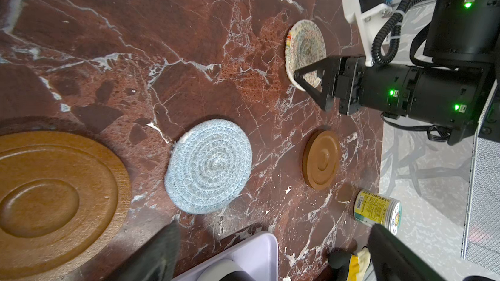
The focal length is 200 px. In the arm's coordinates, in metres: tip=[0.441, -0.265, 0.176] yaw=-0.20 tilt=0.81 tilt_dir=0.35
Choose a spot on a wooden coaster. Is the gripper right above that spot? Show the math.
Wooden coaster: pixel (60, 186)
Where the gripper would land: (170, 164)
Error right in the image ≈ -0.079 m
Error up in the image ≈ -0.002 m
Image right, in the arm's axes = (cos(yaw), sin(yaw)) = (cos(-0.20), sin(-0.20)) = (0.980, -0.199)
Image up, in the arm's axes = (-sin(yaw), cos(yaw)) = (0.199, 0.980)
Move = error right × image right + error up × image up = -0.079 × (0.980, -0.199) + (-0.002) × (0.199, 0.980) = (-0.078, 0.014) m
Goal = tip + move = (0.441, -0.265) + (-0.078, 0.014) = (0.363, -0.251) m
Distance to move = √((-0.078)² + 0.014²) = 0.079 m
Lined up (within 0.02 m)? 0.079 ≥ 0.02, so no
